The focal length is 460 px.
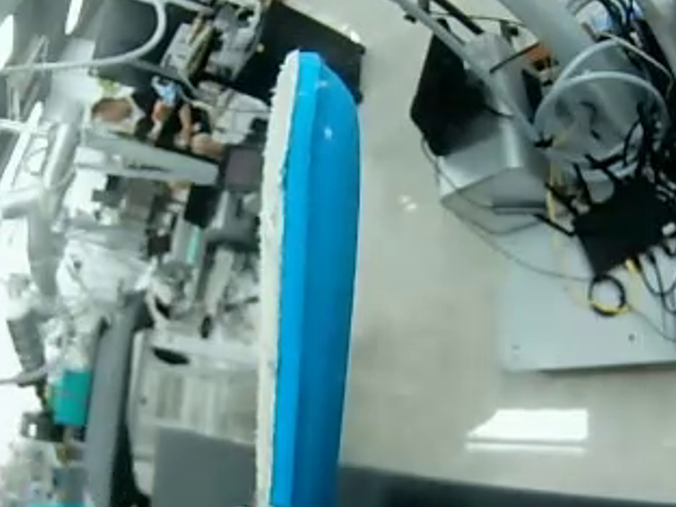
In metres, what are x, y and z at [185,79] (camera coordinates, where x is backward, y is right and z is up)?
(-1.965, -0.674, 0.851)

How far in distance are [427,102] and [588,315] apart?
0.506 meters

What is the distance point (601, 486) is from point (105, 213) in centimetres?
377.7

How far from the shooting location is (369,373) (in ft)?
4.702

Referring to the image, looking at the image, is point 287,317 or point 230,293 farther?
point 230,293

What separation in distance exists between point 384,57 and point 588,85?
1.445m

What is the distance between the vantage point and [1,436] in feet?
12.541

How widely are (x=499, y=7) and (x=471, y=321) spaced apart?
119.4 centimetres

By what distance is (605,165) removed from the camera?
2.629 feet

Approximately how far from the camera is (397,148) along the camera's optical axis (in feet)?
5.601

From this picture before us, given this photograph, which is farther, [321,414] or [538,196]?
[538,196]

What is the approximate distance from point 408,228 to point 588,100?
0.811 m

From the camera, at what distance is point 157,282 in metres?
3.455

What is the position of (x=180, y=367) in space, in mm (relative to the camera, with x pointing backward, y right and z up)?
(-1506, -551, -386)

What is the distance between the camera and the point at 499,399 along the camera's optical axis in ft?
3.259

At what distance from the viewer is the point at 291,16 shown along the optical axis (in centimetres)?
198.2

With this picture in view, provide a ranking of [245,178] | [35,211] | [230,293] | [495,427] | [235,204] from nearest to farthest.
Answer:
[495,427] → [35,211] → [245,178] → [235,204] → [230,293]

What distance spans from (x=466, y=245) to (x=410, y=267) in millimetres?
234

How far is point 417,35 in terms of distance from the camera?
72.80 inches

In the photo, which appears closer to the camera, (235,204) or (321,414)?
(321,414)

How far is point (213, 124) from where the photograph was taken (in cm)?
312.0

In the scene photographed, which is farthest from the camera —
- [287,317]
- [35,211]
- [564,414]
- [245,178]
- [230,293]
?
[230,293]

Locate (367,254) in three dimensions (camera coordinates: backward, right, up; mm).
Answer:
(-1654, 105, -3)
